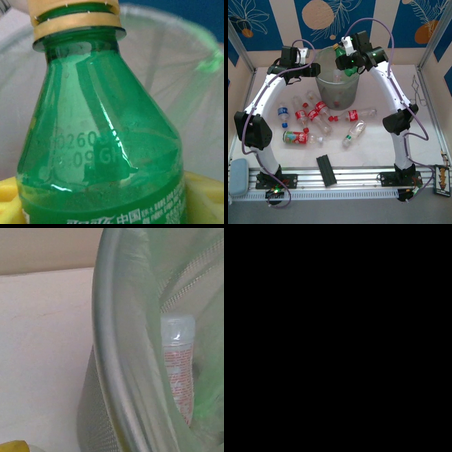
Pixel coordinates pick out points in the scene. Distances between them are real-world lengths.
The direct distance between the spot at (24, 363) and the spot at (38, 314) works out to 7.8 cm.
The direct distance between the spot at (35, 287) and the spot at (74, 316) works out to 7.1 cm.
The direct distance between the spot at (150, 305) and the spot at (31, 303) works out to 33.1 cm.
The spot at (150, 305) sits 9.7 cm from the camera.
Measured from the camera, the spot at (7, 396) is 33.7 cm away.
